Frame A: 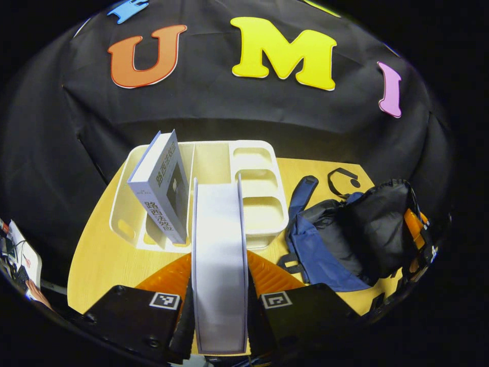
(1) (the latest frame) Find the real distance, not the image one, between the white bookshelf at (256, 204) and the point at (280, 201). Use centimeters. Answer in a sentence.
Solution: The straight-line distance between the white bookshelf at (256, 204) and the point at (280, 201) is 4.7cm.
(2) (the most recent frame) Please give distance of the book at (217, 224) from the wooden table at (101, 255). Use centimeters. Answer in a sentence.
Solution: The direct distance between the book at (217, 224) and the wooden table at (101, 255) works out to 42.2cm.
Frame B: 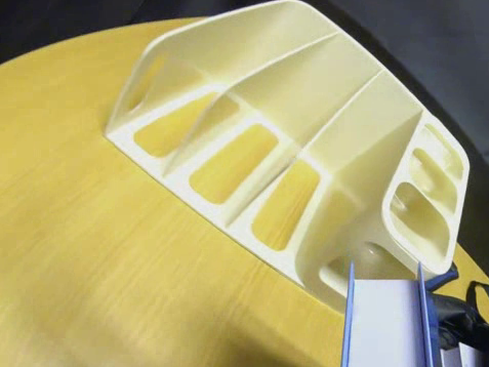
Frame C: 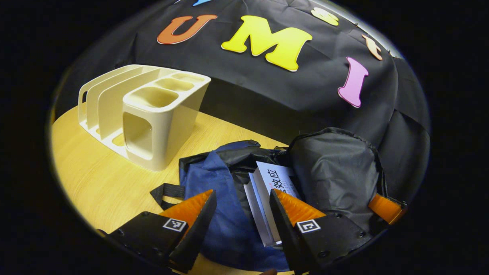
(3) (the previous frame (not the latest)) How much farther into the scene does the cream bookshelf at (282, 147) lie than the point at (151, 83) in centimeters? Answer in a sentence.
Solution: Measured from the camera, the cream bookshelf at (282, 147) sits behind the point at (151, 83) by 13.7cm.
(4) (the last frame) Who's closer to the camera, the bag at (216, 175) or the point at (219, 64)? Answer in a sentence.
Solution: The bag at (216, 175) and the point at (219, 64) differ in depth, and the closer of them is the bag at (216, 175).
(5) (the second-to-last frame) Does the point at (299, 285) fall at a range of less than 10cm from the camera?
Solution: No.
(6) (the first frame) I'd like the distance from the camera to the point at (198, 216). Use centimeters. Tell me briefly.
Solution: The point at (198, 216) is at a depth of 12.8cm.
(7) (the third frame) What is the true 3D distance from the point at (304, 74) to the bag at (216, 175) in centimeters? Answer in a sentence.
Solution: The actual distance between the point at (304, 74) and the bag at (216, 175) is close to 53.1cm.
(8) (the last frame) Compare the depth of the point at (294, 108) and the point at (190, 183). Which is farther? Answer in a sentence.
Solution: Depth comparison of the point at (294, 108) and the point at (190, 183): the farther is the point at (294, 108).
